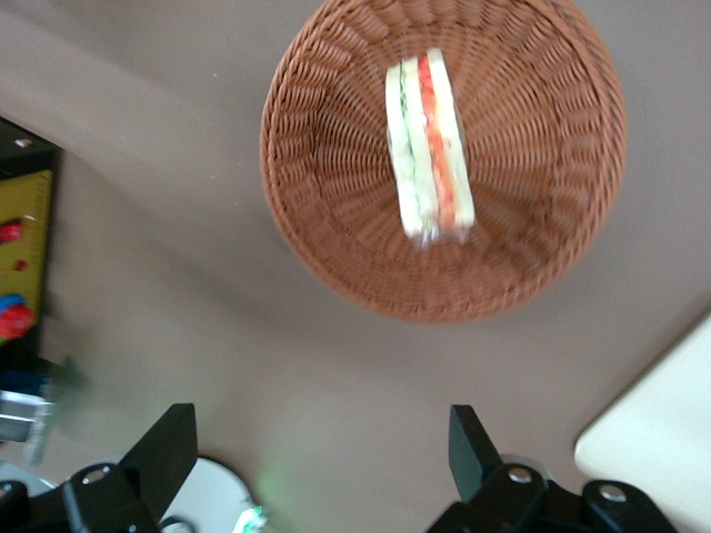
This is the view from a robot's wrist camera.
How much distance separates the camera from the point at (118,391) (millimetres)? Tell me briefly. Maybe 630 millimeters.
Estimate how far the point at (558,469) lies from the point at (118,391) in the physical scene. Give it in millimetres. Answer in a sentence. That's roughly 614 millimeters.
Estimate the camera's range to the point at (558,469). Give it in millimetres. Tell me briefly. About 534 millimeters.
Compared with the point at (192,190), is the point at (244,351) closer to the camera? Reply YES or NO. NO
